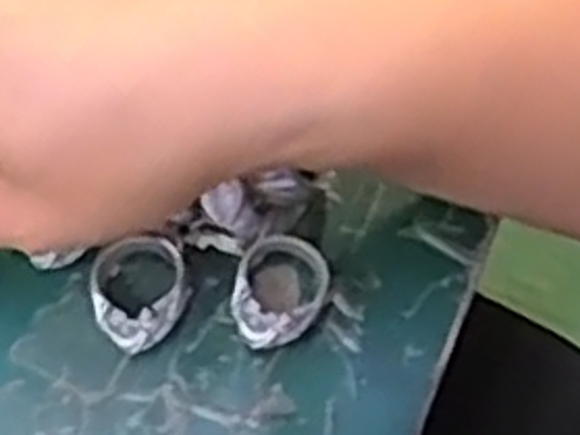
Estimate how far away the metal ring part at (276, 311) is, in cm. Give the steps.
Edges: (273, 234), (273, 349)
Real size: about 3.0 cm
Apparent size = 349 - 234 = 115 px
Focal length: about 1260 px
Distance = focal length * real size / apparent size = 1260 * 3.0 / 115 = 32.9 cm
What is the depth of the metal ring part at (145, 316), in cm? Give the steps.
Edges: (137, 236), (137, 355)
Real size: about 3.1 cm
Apparent size = 355 - 236 = 119 px
Distance = focal length * real size / apparent size = 1260 * 3.1 / 119 = 32.8 cm
